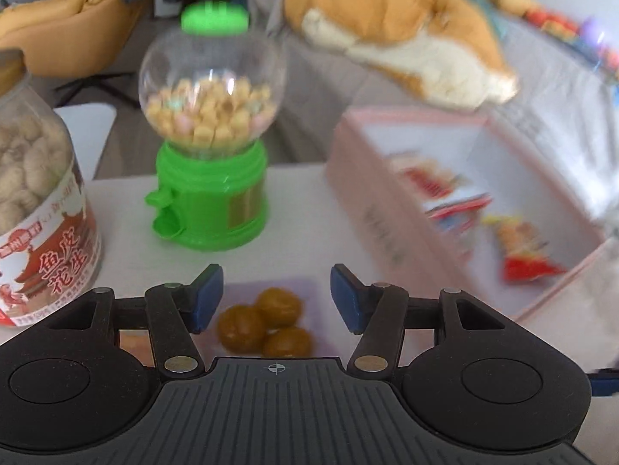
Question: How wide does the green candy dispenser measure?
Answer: 0.067 m.

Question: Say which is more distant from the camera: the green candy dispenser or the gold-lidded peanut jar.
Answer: The green candy dispenser.

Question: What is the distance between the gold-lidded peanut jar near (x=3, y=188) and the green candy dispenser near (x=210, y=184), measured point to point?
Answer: 0.118 m.

